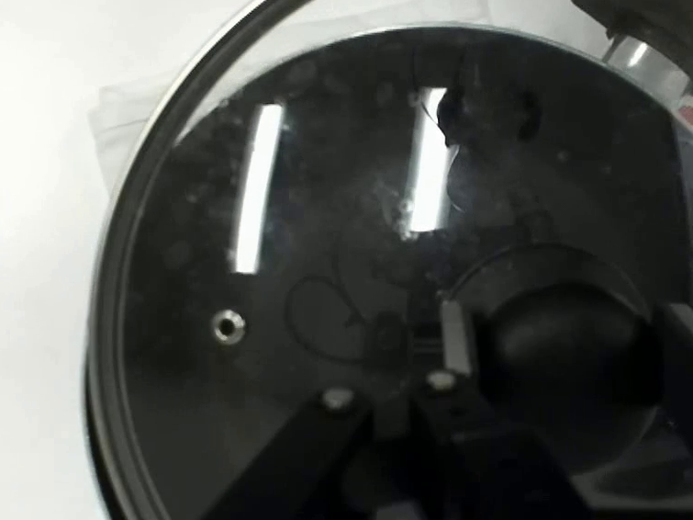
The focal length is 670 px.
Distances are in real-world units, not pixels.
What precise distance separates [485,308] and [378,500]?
66 millimetres

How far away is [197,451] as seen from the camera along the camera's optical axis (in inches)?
8.67

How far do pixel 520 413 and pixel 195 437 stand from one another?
0.111 meters

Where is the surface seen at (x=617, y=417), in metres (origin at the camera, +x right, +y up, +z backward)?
(0.065, -0.038, -0.154)

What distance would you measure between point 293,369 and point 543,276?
0.289 ft

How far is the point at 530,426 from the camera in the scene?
15.6 centimetres

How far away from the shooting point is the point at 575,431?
0.510 ft

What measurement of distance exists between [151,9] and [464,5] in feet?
0.515

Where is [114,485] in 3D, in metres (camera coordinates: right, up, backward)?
(-0.070, -0.070, -0.218)

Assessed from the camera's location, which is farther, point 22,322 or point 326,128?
point 22,322

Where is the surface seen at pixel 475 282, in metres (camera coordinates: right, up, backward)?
(0.035, -0.006, -0.179)

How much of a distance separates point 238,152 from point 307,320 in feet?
0.185

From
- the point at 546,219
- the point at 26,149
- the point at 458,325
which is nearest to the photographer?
the point at 458,325

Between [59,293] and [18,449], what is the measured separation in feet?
0.266

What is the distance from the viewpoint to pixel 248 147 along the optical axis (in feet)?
0.707

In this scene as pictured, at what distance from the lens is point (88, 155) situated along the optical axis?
1.177ft

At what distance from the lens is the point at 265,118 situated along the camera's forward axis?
21.5 cm

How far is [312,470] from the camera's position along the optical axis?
0.101 meters

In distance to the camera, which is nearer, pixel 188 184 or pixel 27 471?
pixel 188 184

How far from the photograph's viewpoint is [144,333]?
0.221m

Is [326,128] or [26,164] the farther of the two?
[26,164]

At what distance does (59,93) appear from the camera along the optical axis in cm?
36.0

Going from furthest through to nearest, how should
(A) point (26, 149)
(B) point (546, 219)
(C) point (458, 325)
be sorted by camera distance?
(A) point (26, 149) > (B) point (546, 219) > (C) point (458, 325)
